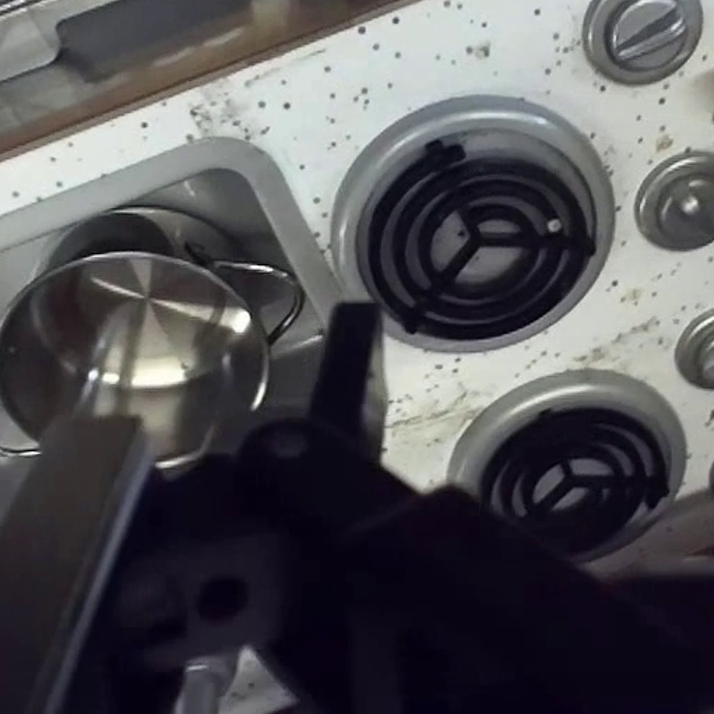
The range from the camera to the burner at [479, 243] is 47 centimeters.
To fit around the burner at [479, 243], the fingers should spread 11 centimeters.
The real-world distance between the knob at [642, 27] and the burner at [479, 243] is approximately 12 centimeters.
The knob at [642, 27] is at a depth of 45 centimeters.
